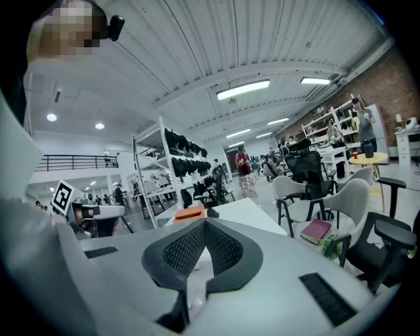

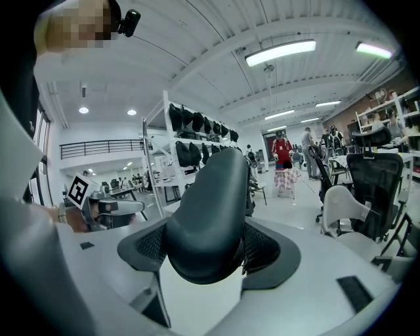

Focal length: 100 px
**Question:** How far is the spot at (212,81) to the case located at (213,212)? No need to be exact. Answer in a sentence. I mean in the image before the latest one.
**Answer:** They're about 7 feet apart.

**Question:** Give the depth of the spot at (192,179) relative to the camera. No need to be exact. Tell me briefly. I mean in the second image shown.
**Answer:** Maybe 3 feet.

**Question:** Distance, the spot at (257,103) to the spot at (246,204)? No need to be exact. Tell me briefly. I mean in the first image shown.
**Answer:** About 12 feet, straight-line.

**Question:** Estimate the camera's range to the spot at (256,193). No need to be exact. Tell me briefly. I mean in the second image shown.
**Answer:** Maybe 9 feet.

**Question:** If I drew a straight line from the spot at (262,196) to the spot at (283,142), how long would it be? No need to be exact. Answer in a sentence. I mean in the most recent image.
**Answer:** It's about 5 feet.

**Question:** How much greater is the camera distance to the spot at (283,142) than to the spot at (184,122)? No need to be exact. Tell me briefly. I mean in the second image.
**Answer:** By about 3 feet.

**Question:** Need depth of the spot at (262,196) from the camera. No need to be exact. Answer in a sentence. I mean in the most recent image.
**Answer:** That's 8 feet.

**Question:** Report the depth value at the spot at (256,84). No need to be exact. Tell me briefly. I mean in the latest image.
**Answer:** 7 feet, roughly.

